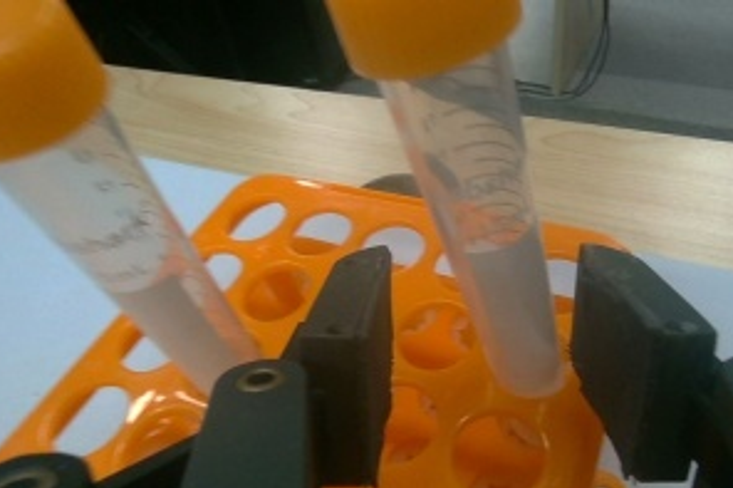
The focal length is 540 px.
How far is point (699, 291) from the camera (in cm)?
18.6
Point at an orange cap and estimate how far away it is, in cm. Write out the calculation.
Location: (407, 38)
Opposite edges: (342, 39), (503, 39)
Size in pixels = 503 - 342 = 161 px
Physical size ~ 1.8 cm
Distance from the camera = focal length * physical size / size in pixels = 540 * 1.8 / 161 = 6.0 cm
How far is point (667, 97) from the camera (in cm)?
136.8
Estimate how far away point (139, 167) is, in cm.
7.8
